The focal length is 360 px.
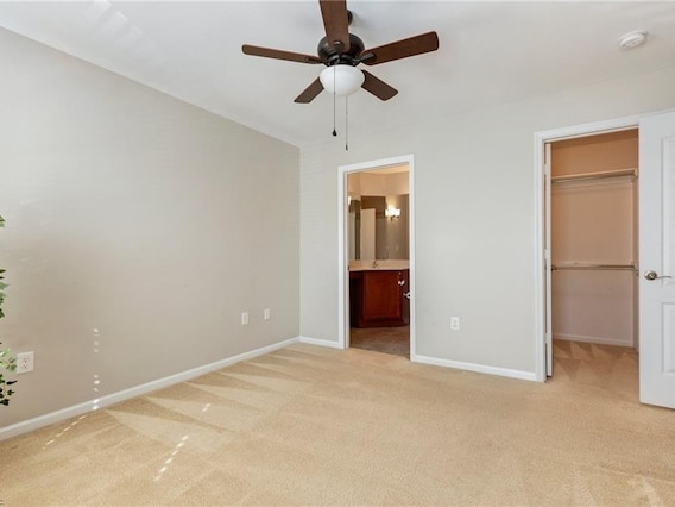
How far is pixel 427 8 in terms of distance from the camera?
1.98 m

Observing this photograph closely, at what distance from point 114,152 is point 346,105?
193 centimetres

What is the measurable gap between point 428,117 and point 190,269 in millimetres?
2665

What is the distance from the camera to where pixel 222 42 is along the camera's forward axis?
2.31 metres

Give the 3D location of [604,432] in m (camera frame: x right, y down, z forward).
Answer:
(1.62, 1.09, 2.15)

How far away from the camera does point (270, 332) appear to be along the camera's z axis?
401 cm

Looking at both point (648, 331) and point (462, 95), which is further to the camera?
point (462, 95)

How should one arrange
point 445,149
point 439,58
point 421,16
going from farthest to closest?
1. point 445,149
2. point 439,58
3. point 421,16

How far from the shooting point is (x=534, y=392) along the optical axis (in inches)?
110

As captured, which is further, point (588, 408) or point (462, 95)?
point (462, 95)

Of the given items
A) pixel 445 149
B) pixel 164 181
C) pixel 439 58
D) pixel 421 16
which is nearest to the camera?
pixel 421 16

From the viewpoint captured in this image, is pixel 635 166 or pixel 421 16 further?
pixel 635 166

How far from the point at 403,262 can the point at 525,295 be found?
3.02 meters

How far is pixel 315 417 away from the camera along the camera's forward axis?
7.86ft

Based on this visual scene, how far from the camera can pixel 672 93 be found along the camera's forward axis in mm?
2571

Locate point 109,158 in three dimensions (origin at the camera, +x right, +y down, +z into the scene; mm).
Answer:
(-1654, -687, 2624)

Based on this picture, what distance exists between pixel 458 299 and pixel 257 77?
2.61 metres

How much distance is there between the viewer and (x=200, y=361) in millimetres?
3252

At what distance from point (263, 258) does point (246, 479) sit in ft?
8.06

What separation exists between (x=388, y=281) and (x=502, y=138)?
2621mm

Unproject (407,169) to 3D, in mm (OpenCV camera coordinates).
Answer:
(1217, -1464, 6234)

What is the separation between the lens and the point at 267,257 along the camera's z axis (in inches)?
157

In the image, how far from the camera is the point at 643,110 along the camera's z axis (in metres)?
2.66
